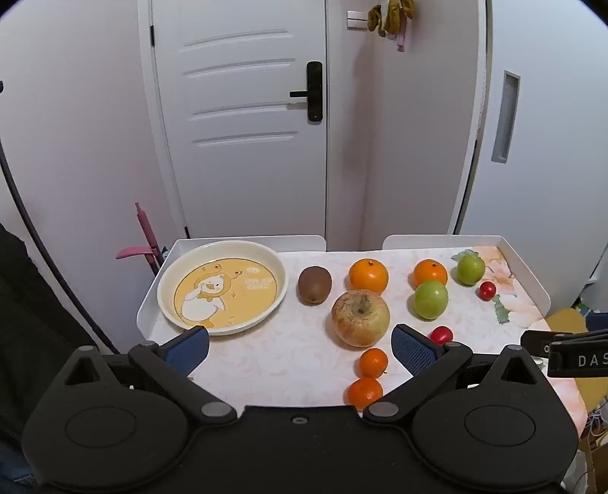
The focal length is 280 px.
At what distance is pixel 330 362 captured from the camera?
0.341m

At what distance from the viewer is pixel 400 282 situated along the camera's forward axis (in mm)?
453

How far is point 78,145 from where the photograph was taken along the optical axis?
64.6 cm

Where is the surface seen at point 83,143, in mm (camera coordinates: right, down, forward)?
(-720, -401, 670)

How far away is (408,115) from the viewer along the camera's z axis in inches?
28.18

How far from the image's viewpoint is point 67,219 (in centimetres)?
64.3

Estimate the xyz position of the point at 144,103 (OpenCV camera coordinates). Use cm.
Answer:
(-72.1, -74.5, 101.3)

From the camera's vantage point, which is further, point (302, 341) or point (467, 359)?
point (302, 341)

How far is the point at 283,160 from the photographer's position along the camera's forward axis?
127.6cm

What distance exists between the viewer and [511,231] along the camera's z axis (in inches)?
22.97

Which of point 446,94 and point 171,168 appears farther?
point 171,168

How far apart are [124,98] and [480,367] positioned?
1319mm

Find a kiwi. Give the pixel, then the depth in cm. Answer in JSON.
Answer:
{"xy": [314, 285], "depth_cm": 41.2}

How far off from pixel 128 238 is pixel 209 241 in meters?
0.758

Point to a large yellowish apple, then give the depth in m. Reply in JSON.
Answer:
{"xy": [360, 317], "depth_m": 0.329}

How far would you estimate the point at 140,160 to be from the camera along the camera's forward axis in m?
1.069

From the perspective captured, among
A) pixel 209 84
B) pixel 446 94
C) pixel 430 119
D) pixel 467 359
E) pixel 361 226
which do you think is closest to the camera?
pixel 467 359

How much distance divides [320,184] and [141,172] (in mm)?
860

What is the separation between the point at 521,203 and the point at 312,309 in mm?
580
